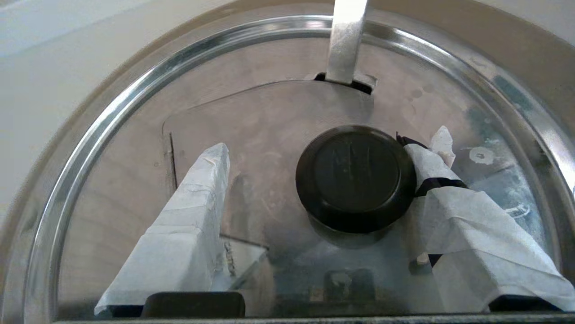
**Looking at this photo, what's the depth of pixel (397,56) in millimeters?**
151

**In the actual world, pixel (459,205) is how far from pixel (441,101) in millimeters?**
69

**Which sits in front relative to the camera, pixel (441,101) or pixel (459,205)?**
pixel (459,205)

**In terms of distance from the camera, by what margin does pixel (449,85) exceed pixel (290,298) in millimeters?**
24

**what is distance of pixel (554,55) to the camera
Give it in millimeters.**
133

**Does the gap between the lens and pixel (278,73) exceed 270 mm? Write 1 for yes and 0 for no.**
0

